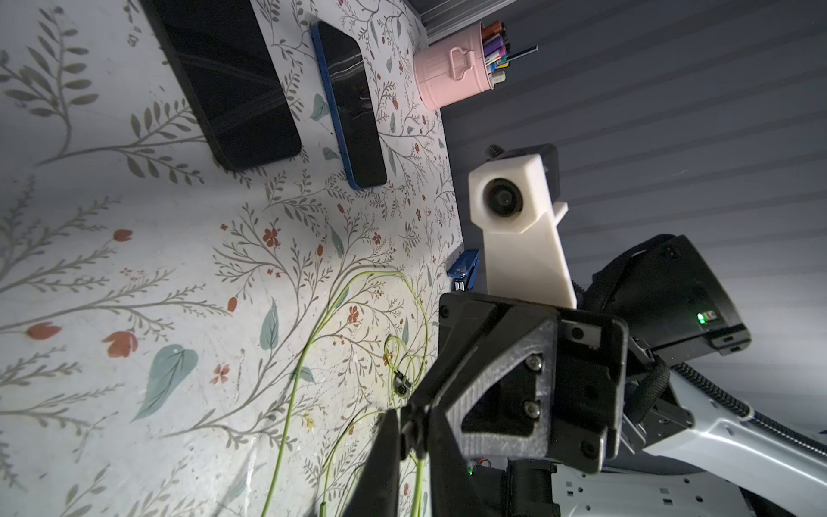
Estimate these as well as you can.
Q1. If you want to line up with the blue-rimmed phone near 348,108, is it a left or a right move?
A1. Left

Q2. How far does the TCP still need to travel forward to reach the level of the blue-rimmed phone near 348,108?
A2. 26.6 cm

